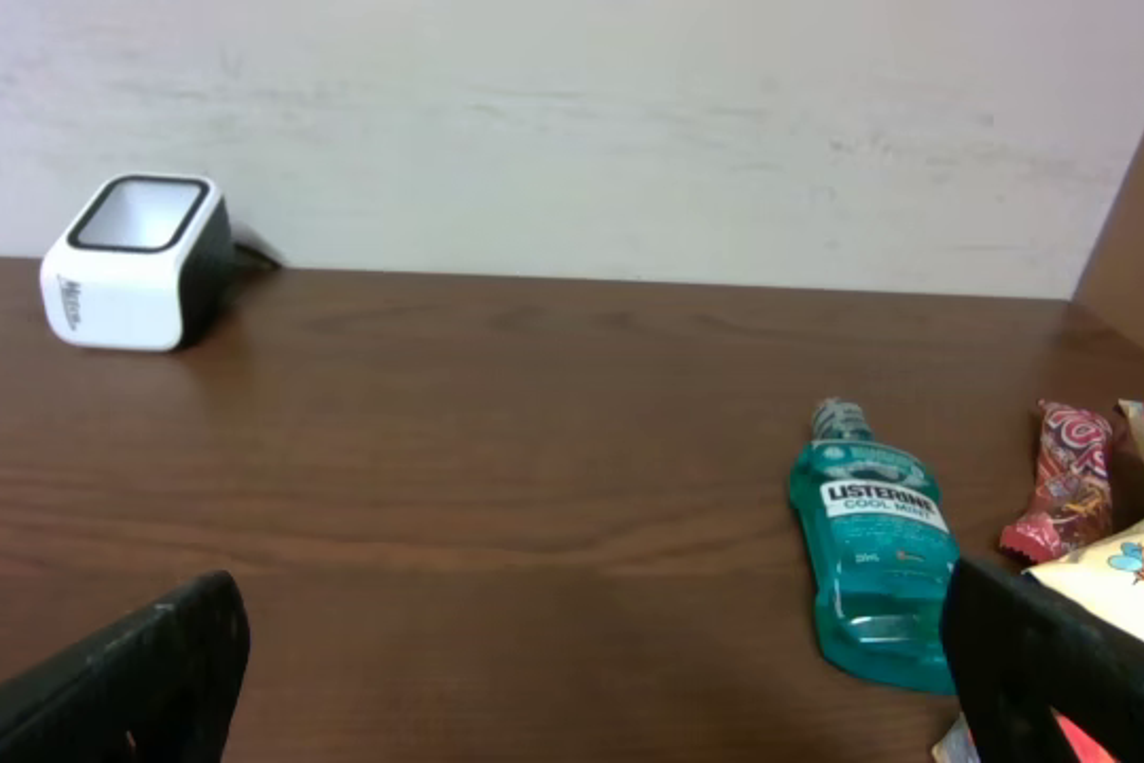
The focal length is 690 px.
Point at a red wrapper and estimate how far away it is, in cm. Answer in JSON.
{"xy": [1064, 520], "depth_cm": 34.4}
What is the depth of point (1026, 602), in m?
0.078
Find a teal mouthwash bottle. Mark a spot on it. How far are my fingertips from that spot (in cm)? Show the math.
Where the fingertips would meet: pixel (578, 630), depth ≈ 9.5 cm
Teal mouthwash bottle: pixel (863, 488), depth ≈ 33.8 cm
Ahead = object depth - fingertip depth = 33.8 - 9.5 = 24.3 cm
Right of the fingertips ≈ 14.0 cm
Down from the fingertips ≈ 1.9 cm
Total distance = √(ahead² + right² + down²) = √(24.3² + 14.0² + 1.9²) = 28.1 cm
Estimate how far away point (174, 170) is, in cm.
55.4
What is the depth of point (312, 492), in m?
0.357
